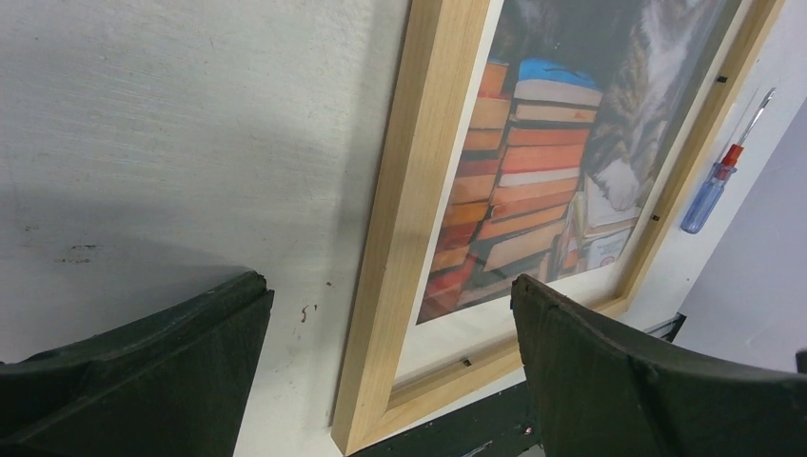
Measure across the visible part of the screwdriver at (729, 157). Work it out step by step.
Real size ≈ 18.0 cm
Edge pixels: (686, 231), (770, 90)
Size in the image = √((770 − 686)² + (231 − 90)²) = 164 px
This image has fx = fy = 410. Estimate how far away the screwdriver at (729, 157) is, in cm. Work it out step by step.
Depth = focal length × real size ÷ size in the image = 410 × 18.0 ÷ 164 = 45.0 cm
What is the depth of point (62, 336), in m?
0.117
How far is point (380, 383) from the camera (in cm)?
20.4
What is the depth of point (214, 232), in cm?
13.2
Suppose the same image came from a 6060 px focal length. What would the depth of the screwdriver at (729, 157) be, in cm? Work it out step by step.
Depth = focal length × real size ÷ size in the image = 6060 × 18.0 ÷ 164 = 665.1 cm
